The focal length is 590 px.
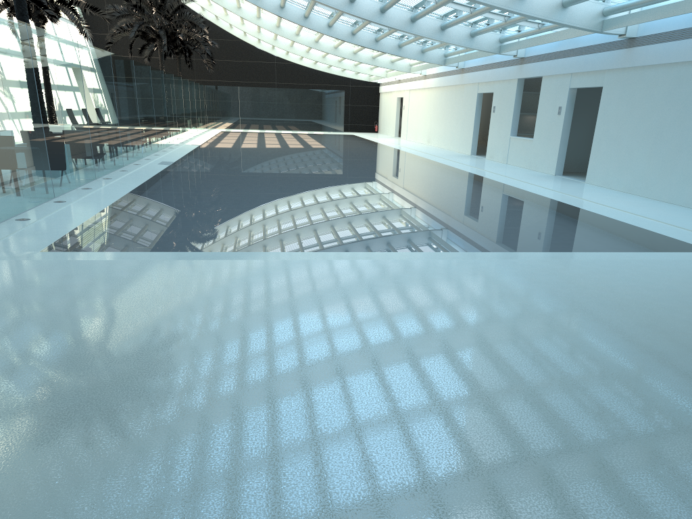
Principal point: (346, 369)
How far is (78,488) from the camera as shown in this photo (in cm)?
264

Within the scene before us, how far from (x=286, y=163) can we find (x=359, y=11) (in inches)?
190

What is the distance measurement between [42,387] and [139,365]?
23.3 inches

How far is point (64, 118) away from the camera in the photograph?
1083 cm

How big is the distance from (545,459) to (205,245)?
18.4 ft

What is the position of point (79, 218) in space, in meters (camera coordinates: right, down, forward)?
(-3.97, -2.24, 8.78)

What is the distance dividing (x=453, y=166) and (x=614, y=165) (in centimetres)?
610

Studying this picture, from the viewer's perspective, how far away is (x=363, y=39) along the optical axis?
75.9 ft

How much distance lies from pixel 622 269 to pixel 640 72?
884 cm

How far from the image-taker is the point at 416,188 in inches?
527

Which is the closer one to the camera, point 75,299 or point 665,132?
point 75,299

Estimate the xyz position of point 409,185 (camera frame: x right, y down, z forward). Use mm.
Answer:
(1495, -4346, 13942)

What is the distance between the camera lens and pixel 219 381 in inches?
145

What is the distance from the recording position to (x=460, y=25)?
1794 centimetres

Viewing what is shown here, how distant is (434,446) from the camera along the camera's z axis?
3059 mm

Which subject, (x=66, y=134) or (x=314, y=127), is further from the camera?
(x=314, y=127)

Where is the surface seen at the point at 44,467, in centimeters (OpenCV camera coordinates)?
(-142, 46, 278)

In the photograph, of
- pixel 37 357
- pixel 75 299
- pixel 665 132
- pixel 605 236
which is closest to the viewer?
pixel 37 357

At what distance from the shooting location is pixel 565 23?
12741 mm

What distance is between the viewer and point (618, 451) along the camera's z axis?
3.06 m

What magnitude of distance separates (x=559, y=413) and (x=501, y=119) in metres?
19.7

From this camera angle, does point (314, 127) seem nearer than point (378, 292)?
No

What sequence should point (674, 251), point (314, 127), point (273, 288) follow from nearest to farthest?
point (273, 288) < point (674, 251) < point (314, 127)
